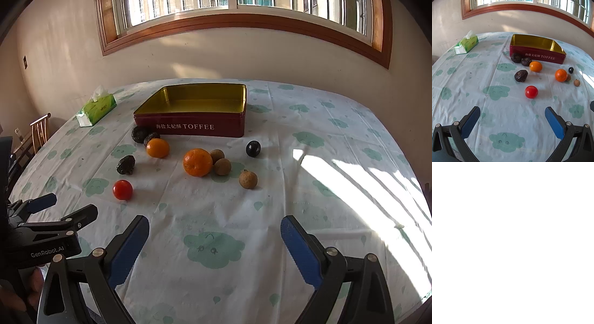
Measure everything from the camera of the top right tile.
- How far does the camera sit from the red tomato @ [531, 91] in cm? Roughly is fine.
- The red tomato @ [531, 91] lies at roughly 16 cm from the camera.
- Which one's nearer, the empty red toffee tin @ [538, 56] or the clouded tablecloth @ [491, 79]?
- Comparing the empty red toffee tin @ [538, 56] with the clouded tablecloth @ [491, 79], the nearer to the camera is the clouded tablecloth.
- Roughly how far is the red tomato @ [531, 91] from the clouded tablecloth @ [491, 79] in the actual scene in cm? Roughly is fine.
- Taking depth into account, the red tomato @ [531, 91] and the clouded tablecloth @ [491, 79] are 12 cm apart.
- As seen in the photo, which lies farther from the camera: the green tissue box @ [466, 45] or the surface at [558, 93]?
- Between the green tissue box @ [466, 45] and the surface at [558, 93], the greater distance from the camera belongs to the green tissue box @ [466, 45].
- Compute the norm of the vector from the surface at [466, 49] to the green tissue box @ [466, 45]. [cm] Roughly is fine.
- A straight line from the surface at [466, 49] to the green tissue box @ [466, 45] would be 2 cm long.
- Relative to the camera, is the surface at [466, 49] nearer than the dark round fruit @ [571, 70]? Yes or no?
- no
